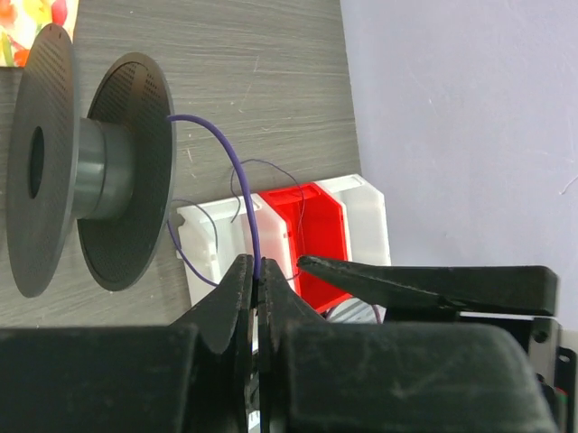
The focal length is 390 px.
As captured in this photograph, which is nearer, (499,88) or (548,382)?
(548,382)

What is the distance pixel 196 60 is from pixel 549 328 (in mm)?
467

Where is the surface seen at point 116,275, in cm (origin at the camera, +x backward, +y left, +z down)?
(-30.4, 13.9, 4.8)

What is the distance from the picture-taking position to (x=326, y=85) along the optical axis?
2.278ft

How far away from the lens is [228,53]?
53.6cm

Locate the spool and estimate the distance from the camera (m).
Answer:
[89,171], 0.270 m

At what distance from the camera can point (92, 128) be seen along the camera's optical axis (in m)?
0.279

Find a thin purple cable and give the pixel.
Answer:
(229, 150)

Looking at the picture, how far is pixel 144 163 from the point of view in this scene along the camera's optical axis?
0.282 meters

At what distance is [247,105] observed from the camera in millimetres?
559

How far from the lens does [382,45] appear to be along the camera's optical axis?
72.3cm

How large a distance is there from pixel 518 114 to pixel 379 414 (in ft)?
2.285

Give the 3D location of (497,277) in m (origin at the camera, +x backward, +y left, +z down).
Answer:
(-0.200, -0.103, 0.030)

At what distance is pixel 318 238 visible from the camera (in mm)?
614

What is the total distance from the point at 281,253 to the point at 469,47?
45.2 cm

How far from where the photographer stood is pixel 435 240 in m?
0.740

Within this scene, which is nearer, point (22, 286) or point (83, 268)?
point (22, 286)

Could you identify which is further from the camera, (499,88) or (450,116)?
(450,116)

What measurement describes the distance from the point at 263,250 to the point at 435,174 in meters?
0.370
